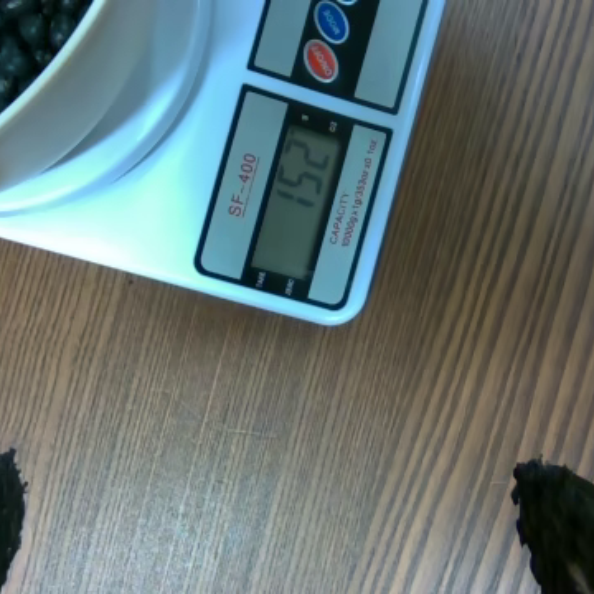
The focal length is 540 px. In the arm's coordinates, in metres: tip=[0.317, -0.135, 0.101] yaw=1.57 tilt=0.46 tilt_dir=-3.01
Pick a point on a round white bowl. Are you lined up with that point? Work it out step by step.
Round white bowl: at (35, 132)
Spot straight below the gripper: (299, 386)
Offset right in the picture: about -0.055 m
Offset up in the picture: about 0.069 m
Picture right, in the arm's axes = (cos(yaw), sin(yaw)) = (cos(1.57), sin(1.57)) = (0.001, 1.000)
Picture up, in the arm's axes = (-sin(yaw), cos(yaw)) = (-1.000, 0.001)
Move = offset right * picture right + offset up * picture up = -0.055 * (0.001, 1.000) + 0.069 * (-1.000, 0.001) = (-0.069, -0.055) m
Goal = tip + move = (0.317, -0.135) + (-0.069, -0.055) = (0.248, -0.190) m
Length of the move = sqrt((-0.069)^2 + (-0.055)^2) = 0.088 m
Lined up (within 0.02 m)? 0.088 >= 0.02, so no
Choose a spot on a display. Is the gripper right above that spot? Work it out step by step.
Display: at (299, 195)
Spot straight below the gripper: (299, 386)
Offset right in the picture: about 0.000 m
Offset up in the picture: about 0.070 m
Picture right, in the arm's axes = (cos(yaw), sin(yaw)) = (cos(1.57), sin(1.57)) = (0.001, 1.000)
Picture up, in the arm's axes = (-sin(yaw), cos(yaw)) = (-1.000, 0.001)
Move = offset right * picture right + offset up * picture up = 0.000 * (0.001, 1.000) + 0.070 * (-1.000, 0.001) = (-0.070, 0.000) m
Goal = tip + move = (0.317, -0.135) + (-0.070, 0.000) = (0.247, -0.135) m
Length of the move = sqrt((-0.070)^2 + 0.000^2) = 0.070 m
Lined up (within 0.02 m)? 0.070 >= 0.02, so no
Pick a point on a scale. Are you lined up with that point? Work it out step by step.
Scale: at (221, 192)
Spot straight below the gripper: (299, 386)
Offset right in the picture: about -0.027 m
Offset up in the picture: about 0.070 m
Picture right, in the arm's axes = (cos(yaw), sin(yaw)) = (cos(1.57), sin(1.57)) = (0.001, 1.000)
Picture up, in the arm's axes = (-sin(yaw), cos(yaw)) = (-1.000, 0.001)
Move = offset right * picture right + offset up * picture up = -0.027 * (0.001, 1.000) + 0.070 * (-1.000, 0.001) = (-0.070, -0.027) m
Goal = tip + move = (0.317, -0.135) + (-0.070, -0.027) = (0.247, -0.162) m
Length of the move = sqrt((-0.070)^2 + (-0.027)^2) = 0.075 m
Lined up (within 0.02 m)? 0.075 >= 0.02, so no
